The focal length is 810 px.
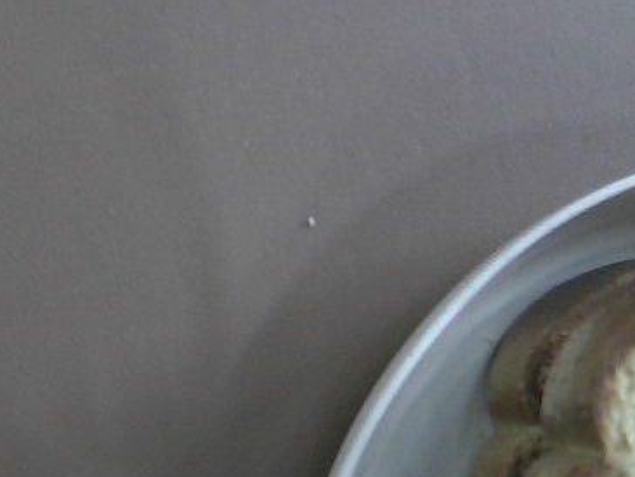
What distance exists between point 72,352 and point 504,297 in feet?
0.285

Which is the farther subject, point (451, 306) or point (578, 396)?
point (451, 306)

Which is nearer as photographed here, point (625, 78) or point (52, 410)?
point (52, 410)

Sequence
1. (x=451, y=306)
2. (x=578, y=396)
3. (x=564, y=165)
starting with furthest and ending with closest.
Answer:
(x=564, y=165)
(x=451, y=306)
(x=578, y=396)

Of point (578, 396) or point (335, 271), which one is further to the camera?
point (335, 271)

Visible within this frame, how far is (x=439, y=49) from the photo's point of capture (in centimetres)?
17.0

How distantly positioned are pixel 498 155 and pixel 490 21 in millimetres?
28

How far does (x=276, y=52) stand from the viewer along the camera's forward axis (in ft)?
0.522

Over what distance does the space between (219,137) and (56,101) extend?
0.031m

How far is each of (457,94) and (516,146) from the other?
1.8cm

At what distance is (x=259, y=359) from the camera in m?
0.160

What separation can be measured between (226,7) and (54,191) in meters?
0.048

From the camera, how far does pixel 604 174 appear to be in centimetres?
18.5

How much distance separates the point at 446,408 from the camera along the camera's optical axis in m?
0.165

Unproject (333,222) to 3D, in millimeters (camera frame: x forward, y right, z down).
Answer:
(164, 3, -3)

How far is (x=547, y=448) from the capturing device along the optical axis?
0.475 ft

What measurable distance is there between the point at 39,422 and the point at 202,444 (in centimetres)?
3.2

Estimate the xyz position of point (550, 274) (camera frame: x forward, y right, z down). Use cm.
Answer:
(17.2, 4.9, 0.8)

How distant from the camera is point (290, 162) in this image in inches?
6.34

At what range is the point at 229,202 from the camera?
15.7 cm

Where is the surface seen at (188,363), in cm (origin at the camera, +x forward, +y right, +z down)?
(15.6, -2.5, 2.4)

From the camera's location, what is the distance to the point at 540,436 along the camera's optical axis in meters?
0.149

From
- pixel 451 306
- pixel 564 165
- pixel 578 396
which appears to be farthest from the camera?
pixel 564 165
